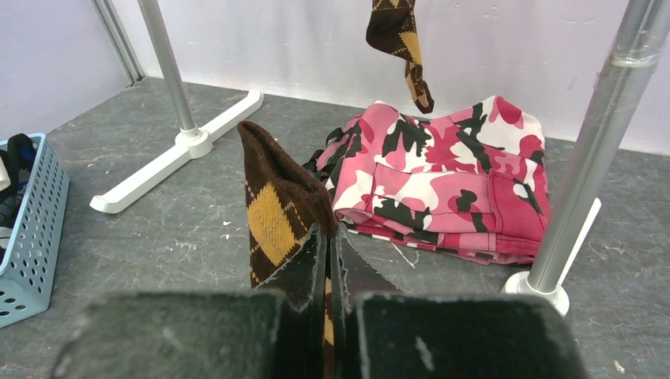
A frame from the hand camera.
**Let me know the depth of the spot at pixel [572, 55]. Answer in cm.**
The camera is 51.2 cm from the spot at pixel [572, 55].

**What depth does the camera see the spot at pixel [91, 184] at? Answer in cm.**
About 55.0 cm.

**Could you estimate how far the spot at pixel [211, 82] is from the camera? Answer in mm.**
Depth: 834 mm.

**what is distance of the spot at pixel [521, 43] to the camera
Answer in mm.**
Roughly 528 mm.

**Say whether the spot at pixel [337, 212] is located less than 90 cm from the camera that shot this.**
Yes

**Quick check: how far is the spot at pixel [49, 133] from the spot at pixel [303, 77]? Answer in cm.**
I get 52.5 cm.

